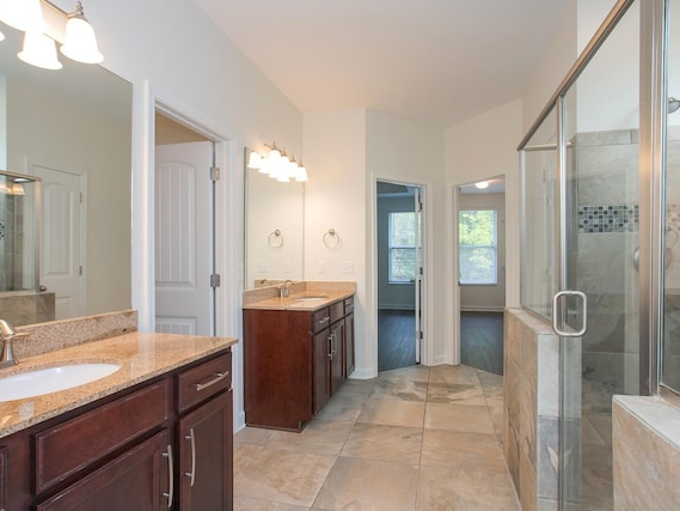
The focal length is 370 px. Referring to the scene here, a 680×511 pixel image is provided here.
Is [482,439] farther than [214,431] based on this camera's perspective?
Yes

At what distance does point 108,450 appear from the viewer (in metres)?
1.00

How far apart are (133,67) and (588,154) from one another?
2.36 meters

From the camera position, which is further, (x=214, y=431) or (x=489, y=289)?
(x=489, y=289)

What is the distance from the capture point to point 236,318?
8.80 feet

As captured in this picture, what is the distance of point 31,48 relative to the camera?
1.32 metres

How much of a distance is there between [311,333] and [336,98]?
226 centimetres

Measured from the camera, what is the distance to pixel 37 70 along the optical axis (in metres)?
1.41

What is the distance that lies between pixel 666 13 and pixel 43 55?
6.35 ft

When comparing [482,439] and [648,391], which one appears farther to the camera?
[482,439]

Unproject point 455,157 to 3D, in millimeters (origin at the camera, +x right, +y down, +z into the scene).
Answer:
(1320, -1110, 4206)

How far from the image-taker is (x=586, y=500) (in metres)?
1.52

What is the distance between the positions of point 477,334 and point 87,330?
5323mm

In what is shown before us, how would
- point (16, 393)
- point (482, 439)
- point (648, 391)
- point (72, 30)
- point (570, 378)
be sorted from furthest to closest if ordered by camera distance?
point (482, 439) → point (570, 378) → point (72, 30) → point (16, 393) → point (648, 391)

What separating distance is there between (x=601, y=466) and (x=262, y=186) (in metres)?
2.75

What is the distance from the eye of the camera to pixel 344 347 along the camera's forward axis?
336cm

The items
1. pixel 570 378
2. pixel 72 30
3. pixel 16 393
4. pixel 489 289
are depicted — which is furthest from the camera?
pixel 489 289

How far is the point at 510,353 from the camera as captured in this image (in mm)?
2149

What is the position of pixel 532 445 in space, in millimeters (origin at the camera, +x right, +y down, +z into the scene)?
(866, 853, 1655)

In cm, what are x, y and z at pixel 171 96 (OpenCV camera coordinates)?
(-90, -86, 205)

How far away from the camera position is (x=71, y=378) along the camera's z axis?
1267mm

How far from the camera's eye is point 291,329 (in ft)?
8.74

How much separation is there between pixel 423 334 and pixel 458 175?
6.00 ft
